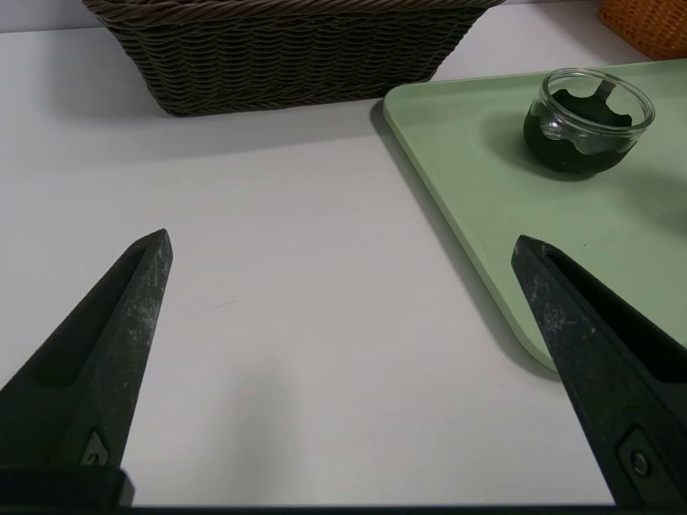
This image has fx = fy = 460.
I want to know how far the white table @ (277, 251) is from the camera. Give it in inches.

11.2 in

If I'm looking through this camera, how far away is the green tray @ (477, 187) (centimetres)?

33.9 cm

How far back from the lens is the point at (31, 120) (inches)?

13.2 in

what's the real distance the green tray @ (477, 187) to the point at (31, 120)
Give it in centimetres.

34.1 cm

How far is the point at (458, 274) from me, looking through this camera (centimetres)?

29.1 cm

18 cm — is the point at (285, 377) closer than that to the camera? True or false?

False

